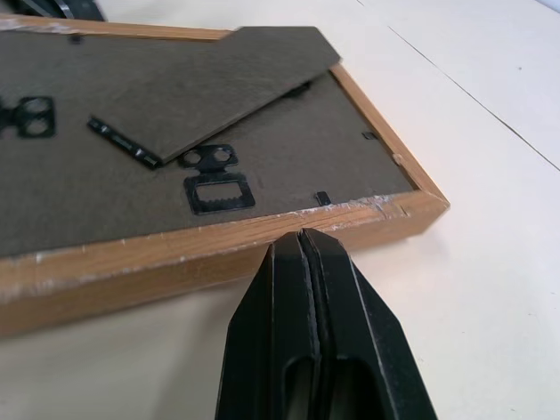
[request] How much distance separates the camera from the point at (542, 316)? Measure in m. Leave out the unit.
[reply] 0.15
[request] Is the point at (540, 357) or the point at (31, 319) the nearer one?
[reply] point at (31, 319)
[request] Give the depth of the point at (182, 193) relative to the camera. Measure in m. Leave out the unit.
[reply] 0.11
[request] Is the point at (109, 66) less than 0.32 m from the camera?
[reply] Yes
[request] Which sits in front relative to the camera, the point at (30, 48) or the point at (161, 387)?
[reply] point at (161, 387)
